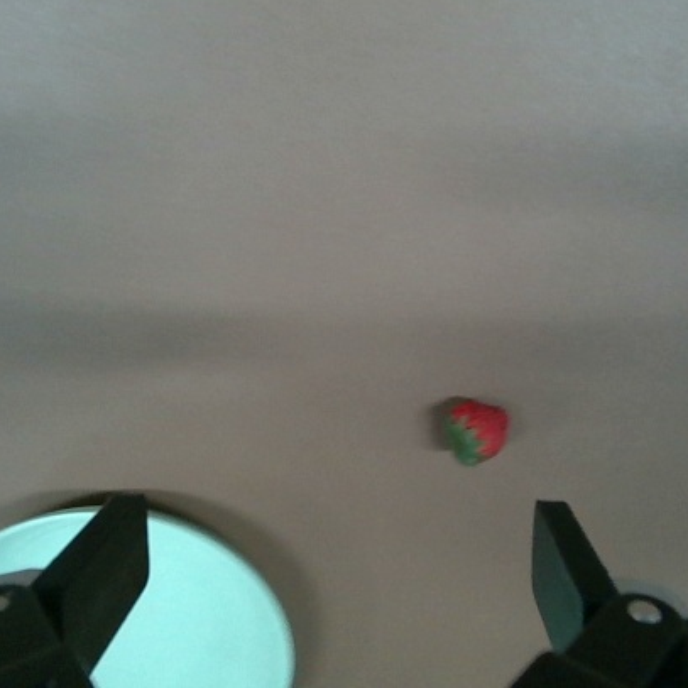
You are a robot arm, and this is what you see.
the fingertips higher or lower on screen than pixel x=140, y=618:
Higher.
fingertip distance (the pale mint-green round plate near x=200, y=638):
27.4 centimetres.
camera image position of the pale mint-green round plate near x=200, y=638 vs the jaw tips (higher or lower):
Lower.
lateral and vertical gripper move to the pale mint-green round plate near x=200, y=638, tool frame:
Left by 9.6 centimetres; down by 15.9 centimetres.
